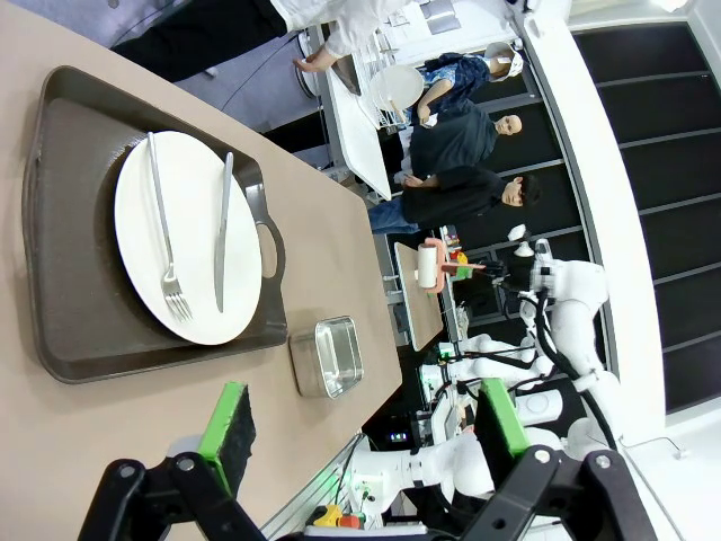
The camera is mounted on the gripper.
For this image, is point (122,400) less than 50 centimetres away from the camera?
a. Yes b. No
a
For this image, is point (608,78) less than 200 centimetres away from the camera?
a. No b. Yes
a
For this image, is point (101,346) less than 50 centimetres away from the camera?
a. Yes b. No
a
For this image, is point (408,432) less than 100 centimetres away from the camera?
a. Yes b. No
b
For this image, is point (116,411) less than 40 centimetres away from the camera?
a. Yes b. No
a
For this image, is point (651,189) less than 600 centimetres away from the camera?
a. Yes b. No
a
